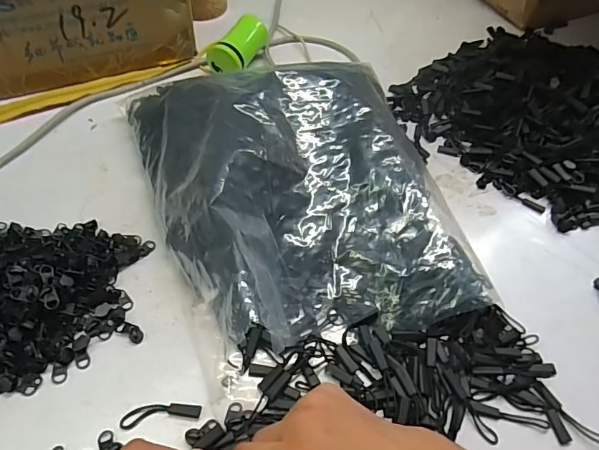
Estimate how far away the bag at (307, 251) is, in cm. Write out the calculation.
Edge pixels: (130, 100), (256, 403)
Real size: about 31.4 cm
Size in the image = sqrt((256 - 130)^2 + (403 - 100)^2) = 328 px
Focal length: about 430 px
Distance = focal length * real size / size in the image = 430 * 31.4 / 328 = 41.2 cm
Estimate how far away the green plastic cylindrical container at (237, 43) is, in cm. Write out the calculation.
Edge pixels: (211, 70), (263, 22)
Real size: about 9.3 cm
Size in the image = sqrt((263 - 211)^2 + (70 - 22)^2) = 71 px
Distance = focal length * real size / size in the image = 430 * 9.3 / 71 = 56.3 cm
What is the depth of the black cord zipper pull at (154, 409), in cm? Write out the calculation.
Edge pixels: (119, 421), (202, 408)
Real size: about 6.2 cm
Size in the image = sqrt((202 - 119)^2 + (421 - 408)^2) = 84 px
Distance = focal length * real size / size in the image = 430 * 6.2 / 84 = 31.7 cm
